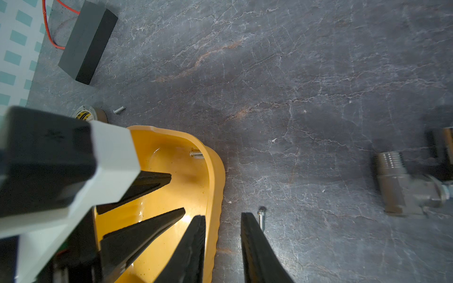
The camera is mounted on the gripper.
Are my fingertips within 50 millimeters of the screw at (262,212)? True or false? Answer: False.
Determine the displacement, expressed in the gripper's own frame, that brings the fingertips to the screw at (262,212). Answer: Right 45 millimeters, down 72 millimeters and forward 70 millimeters.
